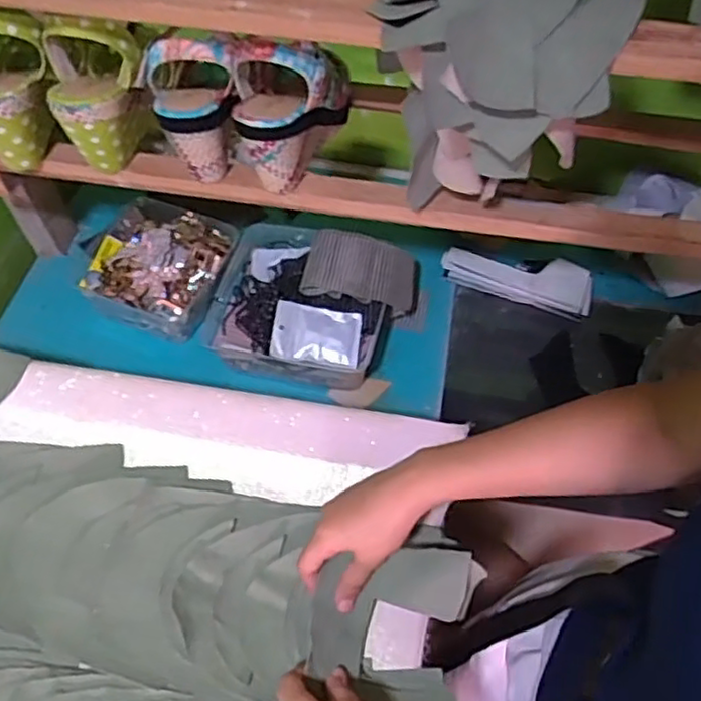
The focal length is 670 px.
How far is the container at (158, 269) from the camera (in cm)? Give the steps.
Endpoints: (180, 206), (131, 324)
Real span ≈ 16.0 cm
Span in pixels = sqrt((180 - 131)^2 + (324 - 206)^2) = 128 px
Distance from the camera = focal length * real span / span in pixels = 670 * 16.0 / 128 = 83.8 cm
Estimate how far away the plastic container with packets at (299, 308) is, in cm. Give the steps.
Endpoints: (212, 308), (416, 306)
Real span ≈ 24.6 cm
Span in pixels = sqrt((416 - 212)^2 + (308 - 306)^2) = 204 px
Distance from the camera = focal length * real span / span in pixels = 670 * 24.6 / 204 = 80.8 cm
